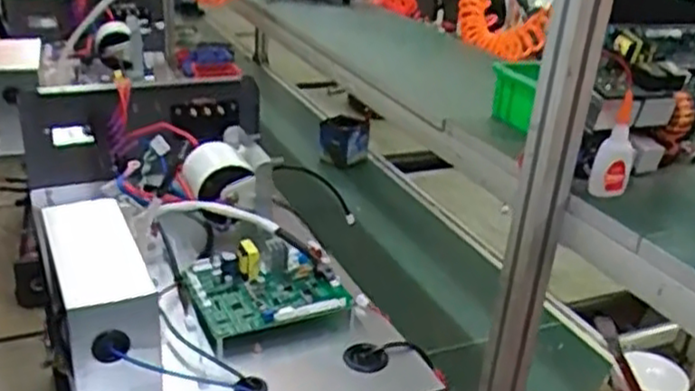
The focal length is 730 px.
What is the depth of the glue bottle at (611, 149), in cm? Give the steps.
Edges: (630, 90), (600, 197)
Actual size ≈ 12.2 cm
Size in the image = √((630 − 600)² + (197 − 90)²) = 111 px
Distance from the camera = focal length × actual size / size in the image = 730 × 12.2 / 111 = 80.2 cm
